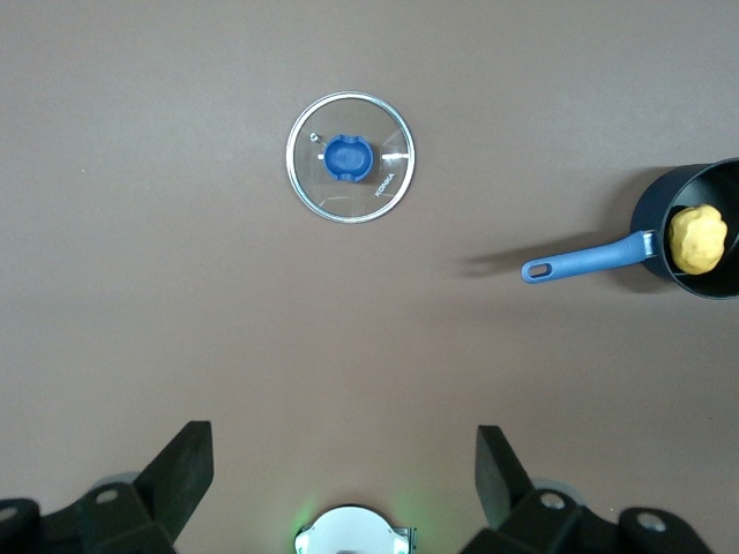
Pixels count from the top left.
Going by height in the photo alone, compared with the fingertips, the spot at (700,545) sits lower.
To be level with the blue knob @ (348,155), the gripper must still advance 16 in.
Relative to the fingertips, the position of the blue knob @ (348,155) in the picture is higher.
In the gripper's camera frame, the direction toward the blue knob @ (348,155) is up.
